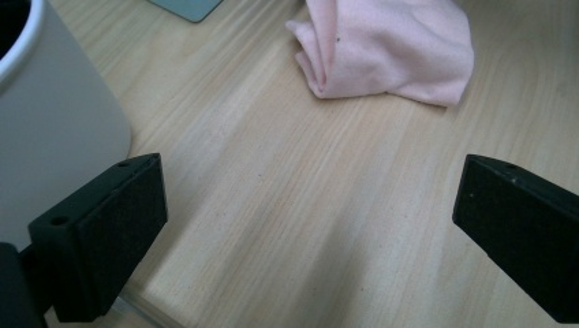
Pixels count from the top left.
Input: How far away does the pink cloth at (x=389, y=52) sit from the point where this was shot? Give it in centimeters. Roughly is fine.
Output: 16 cm
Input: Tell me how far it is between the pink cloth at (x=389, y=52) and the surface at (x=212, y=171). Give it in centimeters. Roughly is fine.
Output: 11 cm
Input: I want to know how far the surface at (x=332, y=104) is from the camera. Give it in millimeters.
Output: 168 mm
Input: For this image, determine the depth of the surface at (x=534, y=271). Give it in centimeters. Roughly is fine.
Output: 7 cm
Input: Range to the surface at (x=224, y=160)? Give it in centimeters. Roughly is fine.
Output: 15 cm
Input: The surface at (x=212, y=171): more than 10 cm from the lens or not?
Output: Yes
